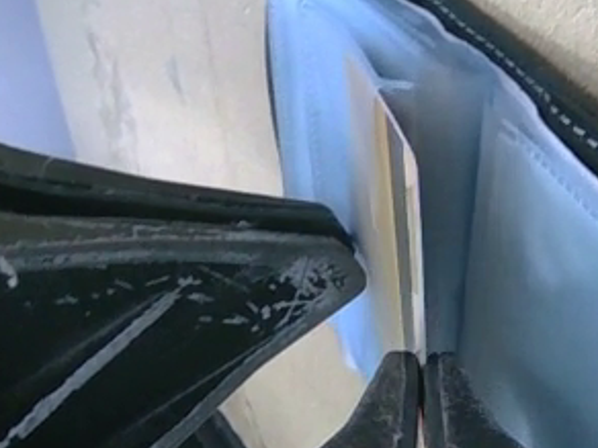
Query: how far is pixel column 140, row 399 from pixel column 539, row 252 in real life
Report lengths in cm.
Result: Approximately 8.8 cm.
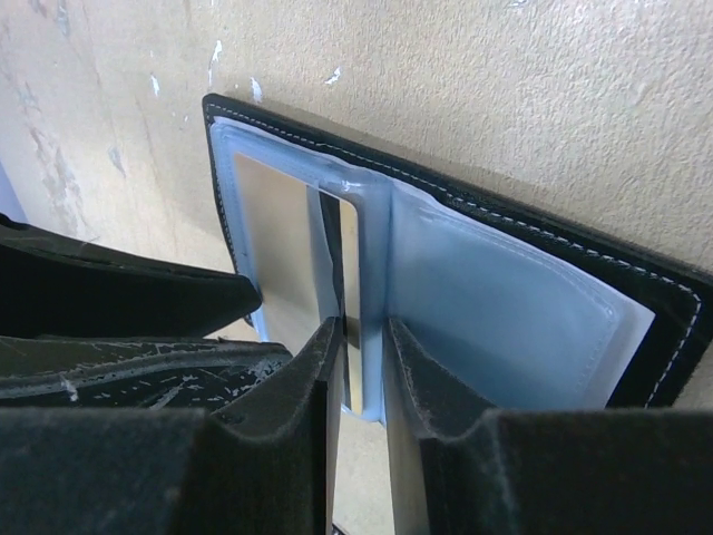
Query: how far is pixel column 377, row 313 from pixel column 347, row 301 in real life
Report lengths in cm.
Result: Approximately 1.0 cm.
